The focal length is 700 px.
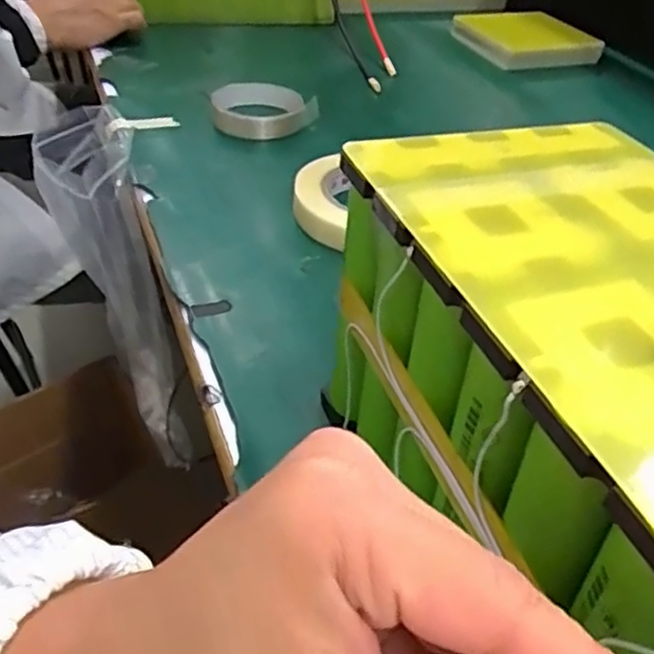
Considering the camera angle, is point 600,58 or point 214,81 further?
point 600,58

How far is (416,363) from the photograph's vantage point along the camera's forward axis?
0.259 m

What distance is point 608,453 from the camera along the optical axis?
16.6cm

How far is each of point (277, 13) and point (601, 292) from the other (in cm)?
86.6

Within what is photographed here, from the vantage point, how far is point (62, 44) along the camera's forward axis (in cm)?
74.4

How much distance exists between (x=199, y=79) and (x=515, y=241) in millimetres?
542

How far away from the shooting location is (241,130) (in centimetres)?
61.1

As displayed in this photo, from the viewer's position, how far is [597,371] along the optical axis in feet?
0.607

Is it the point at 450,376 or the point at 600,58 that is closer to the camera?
the point at 450,376

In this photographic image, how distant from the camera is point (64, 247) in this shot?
831 mm

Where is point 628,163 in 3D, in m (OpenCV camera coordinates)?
(0.129, -0.070, 0.289)

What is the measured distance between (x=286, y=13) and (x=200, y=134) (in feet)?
1.425

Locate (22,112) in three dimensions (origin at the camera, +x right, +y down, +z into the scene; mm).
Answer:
(-425, -300, 976)

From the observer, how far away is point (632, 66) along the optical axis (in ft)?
2.742

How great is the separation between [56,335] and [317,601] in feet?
3.018

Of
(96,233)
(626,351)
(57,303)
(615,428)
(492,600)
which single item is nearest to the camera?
(492,600)

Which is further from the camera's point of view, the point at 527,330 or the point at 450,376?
the point at 450,376

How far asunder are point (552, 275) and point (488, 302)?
2.7 cm

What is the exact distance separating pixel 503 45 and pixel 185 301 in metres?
0.638

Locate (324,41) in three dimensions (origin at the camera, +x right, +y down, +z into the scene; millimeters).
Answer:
(-3, -357, 849)

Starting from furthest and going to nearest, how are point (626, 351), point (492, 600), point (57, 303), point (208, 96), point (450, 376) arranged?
point (57, 303), point (208, 96), point (450, 376), point (626, 351), point (492, 600)

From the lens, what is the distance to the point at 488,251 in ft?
0.743

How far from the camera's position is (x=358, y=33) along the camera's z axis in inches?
35.25
